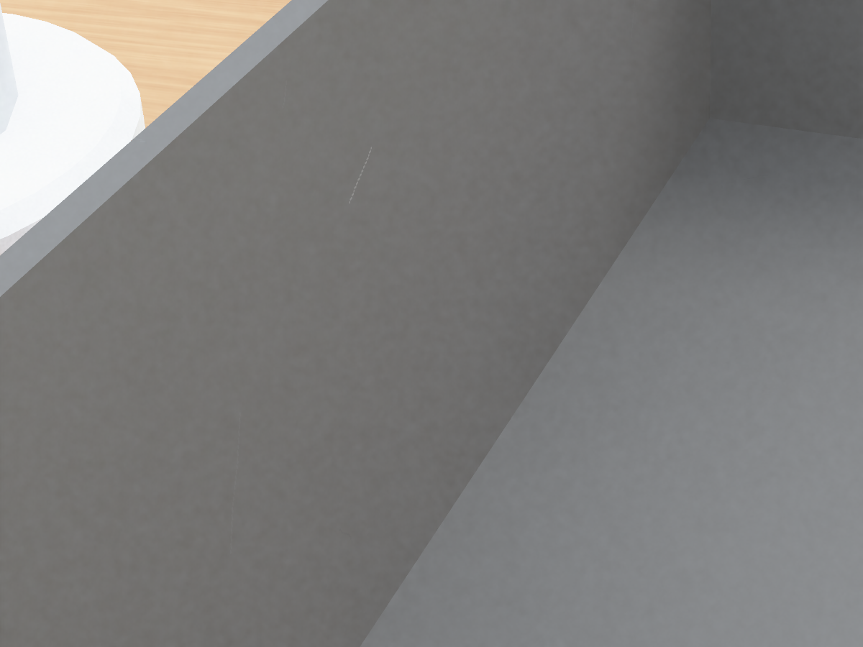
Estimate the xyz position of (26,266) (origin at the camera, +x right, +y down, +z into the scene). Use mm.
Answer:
(-47, -7, 230)

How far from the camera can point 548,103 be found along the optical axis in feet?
1.266

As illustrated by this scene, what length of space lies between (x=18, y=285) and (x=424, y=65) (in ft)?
0.379

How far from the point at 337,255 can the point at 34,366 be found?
0.082m

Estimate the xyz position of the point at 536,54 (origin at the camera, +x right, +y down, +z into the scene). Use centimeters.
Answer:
(2.0, -5.1, 37.5)

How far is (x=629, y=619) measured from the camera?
34.5cm

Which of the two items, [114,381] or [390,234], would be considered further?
[390,234]

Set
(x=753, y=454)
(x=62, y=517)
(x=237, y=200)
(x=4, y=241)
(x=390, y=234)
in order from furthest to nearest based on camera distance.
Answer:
(x=4, y=241) > (x=753, y=454) > (x=390, y=234) > (x=237, y=200) > (x=62, y=517)

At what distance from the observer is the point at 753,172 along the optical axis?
476 mm

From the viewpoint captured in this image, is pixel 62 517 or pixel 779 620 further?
pixel 779 620

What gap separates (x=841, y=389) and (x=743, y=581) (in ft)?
0.209

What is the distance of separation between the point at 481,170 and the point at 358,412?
58 millimetres

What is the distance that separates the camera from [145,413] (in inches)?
10.24

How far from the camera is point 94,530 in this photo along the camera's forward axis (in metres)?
0.253

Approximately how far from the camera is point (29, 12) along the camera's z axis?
0.593 metres

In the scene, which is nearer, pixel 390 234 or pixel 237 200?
pixel 237 200

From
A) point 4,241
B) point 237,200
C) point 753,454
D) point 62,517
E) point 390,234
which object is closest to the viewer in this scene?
point 62,517

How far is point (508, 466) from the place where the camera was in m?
0.384

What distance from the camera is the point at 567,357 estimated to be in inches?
16.32

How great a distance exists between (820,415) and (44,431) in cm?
19.8

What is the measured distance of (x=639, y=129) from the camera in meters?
0.446

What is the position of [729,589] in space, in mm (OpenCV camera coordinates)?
(53, 47, 350)

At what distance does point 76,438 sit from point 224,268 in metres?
0.039
